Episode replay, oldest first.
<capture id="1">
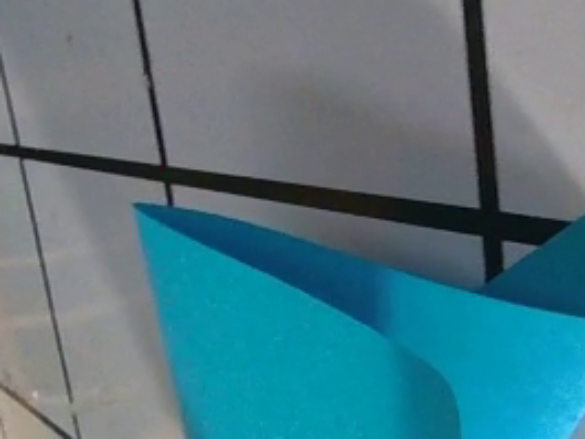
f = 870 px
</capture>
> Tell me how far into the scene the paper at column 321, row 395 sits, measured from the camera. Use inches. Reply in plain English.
The camera is 4.9 inches from the paper at column 321, row 395.
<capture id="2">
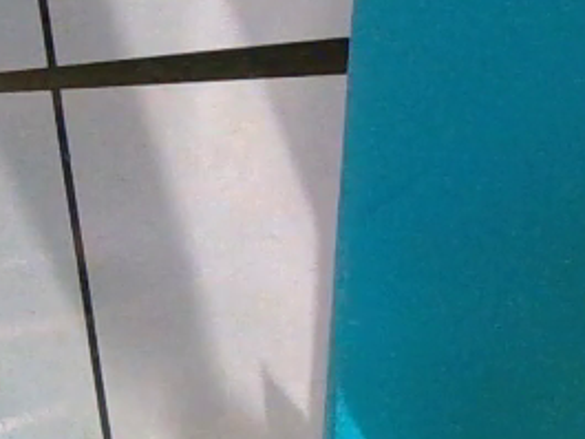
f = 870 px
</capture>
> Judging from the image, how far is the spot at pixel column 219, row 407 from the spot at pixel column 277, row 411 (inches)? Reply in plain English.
It's about 0.6 inches.
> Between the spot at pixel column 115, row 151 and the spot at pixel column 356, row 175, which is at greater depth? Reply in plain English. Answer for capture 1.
The spot at pixel column 115, row 151 is the more distant one.
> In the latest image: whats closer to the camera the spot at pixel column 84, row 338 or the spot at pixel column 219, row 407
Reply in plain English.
Going with the spot at pixel column 219, row 407.
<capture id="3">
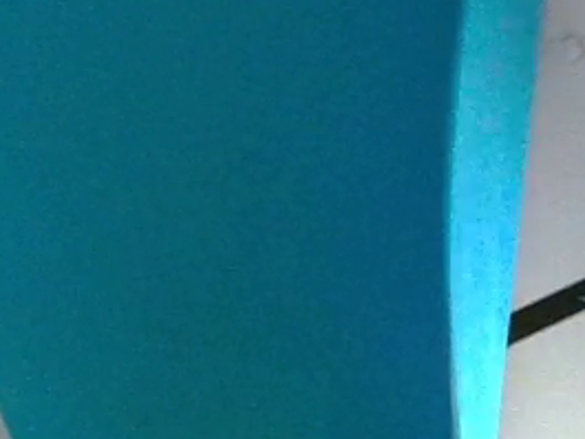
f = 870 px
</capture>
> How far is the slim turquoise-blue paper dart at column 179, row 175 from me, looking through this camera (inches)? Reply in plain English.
It's 4.4 inches away.
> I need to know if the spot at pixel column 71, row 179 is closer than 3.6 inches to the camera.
No.
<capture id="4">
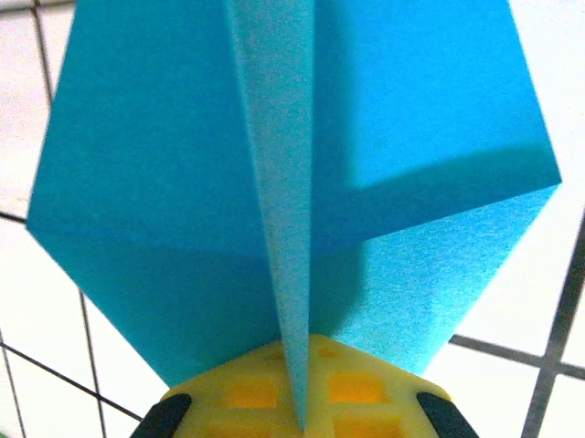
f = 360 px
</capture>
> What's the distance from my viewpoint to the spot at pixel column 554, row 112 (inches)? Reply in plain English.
Looks like 3.2 inches.
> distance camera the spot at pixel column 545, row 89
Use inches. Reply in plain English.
Roughly 3.2 inches from the viewpoint.
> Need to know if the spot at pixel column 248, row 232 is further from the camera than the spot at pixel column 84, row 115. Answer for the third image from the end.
No.
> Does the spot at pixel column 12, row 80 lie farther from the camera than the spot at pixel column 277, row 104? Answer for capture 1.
Yes.
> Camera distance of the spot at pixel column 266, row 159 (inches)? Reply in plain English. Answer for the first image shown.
Roughly 6.4 inches from the viewpoint.
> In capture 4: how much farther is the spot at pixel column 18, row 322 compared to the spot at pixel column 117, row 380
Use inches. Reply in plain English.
The spot at pixel column 18, row 322 is farther by 1.4 inches.
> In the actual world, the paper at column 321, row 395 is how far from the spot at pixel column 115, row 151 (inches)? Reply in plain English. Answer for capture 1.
About 4.5 inches.
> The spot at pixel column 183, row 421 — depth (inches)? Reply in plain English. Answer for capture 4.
Around 2.2 inches.
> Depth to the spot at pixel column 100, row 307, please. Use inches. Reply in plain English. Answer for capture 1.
It's about 10.0 inches away.
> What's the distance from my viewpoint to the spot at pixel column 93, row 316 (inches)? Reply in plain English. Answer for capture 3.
Around 4.6 inches.
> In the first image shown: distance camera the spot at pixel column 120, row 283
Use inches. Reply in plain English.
I'd say 9.4 inches.
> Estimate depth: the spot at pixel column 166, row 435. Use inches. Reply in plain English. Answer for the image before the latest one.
The spot at pixel column 166, row 435 sits about 4.6 inches away.
